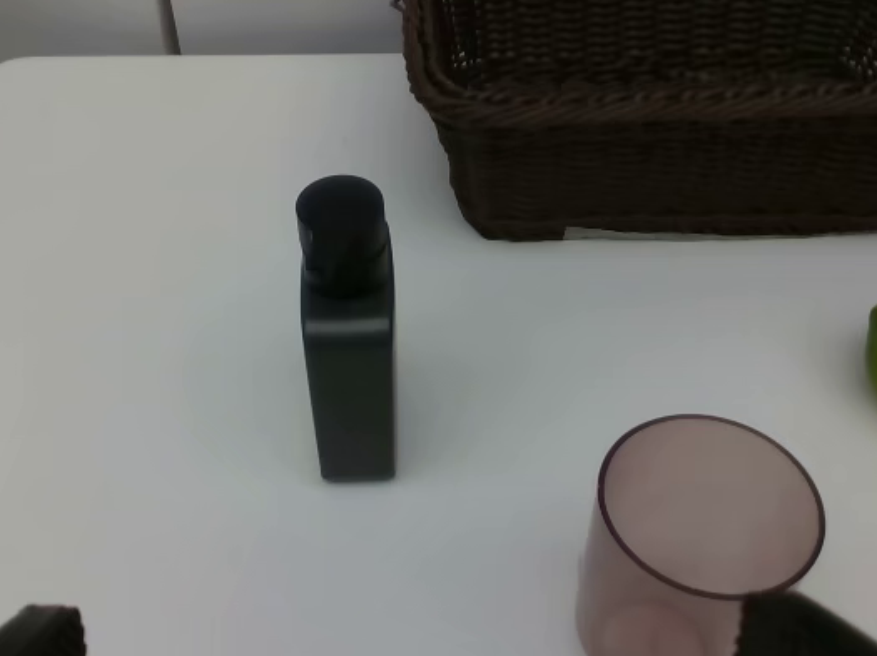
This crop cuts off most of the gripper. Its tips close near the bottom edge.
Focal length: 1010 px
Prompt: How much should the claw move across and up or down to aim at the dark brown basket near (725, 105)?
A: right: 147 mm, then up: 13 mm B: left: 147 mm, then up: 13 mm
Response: A

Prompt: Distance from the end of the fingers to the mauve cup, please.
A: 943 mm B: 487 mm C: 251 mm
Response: C

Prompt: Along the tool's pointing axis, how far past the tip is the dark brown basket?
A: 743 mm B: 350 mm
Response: B

